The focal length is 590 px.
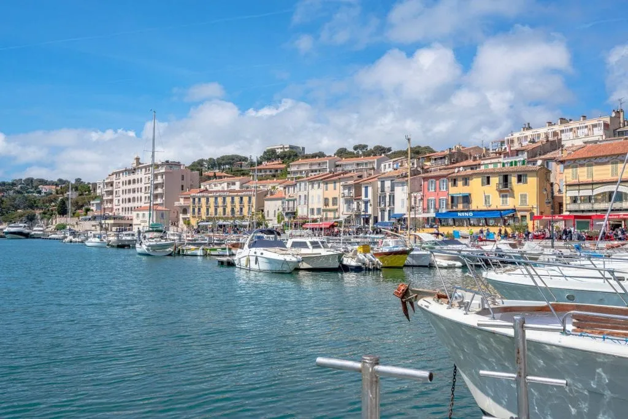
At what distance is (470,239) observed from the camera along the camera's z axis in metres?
59.8

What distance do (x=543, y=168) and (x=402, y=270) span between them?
3292 cm

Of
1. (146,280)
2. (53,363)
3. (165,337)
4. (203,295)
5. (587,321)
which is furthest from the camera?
(146,280)

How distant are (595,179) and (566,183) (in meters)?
3.31

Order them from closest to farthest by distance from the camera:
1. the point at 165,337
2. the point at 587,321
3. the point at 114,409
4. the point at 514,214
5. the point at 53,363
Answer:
the point at 587,321, the point at 114,409, the point at 53,363, the point at 165,337, the point at 514,214

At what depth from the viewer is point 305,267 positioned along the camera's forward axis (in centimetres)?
4662

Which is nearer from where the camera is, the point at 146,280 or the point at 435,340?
the point at 435,340

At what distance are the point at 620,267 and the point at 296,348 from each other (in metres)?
12.5

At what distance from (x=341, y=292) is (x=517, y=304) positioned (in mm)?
20374

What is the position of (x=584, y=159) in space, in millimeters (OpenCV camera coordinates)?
(29510, -5426, 64812)

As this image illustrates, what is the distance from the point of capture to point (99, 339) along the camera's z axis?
20625 mm

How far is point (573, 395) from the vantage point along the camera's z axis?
31.0ft

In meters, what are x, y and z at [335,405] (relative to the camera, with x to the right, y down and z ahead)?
(0.48, 4.46, 13.49)

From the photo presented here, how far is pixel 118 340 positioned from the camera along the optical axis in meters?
20.4

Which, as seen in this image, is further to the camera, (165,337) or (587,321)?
(165,337)

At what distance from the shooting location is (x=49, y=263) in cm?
6194

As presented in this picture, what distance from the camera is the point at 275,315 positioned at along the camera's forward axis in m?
25.8

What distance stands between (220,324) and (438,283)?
1809 cm

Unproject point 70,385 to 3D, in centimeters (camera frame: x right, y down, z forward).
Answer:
(-623, 450, 1516)

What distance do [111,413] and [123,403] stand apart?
1.99 ft

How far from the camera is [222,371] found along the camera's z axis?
16.2 metres

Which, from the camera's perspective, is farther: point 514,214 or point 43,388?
point 514,214

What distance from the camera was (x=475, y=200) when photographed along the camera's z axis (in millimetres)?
76312
